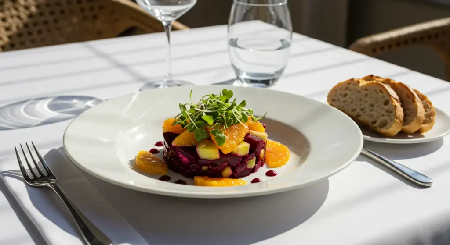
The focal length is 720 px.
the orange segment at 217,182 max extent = 5 centimeters
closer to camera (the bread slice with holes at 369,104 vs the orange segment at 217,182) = The orange segment
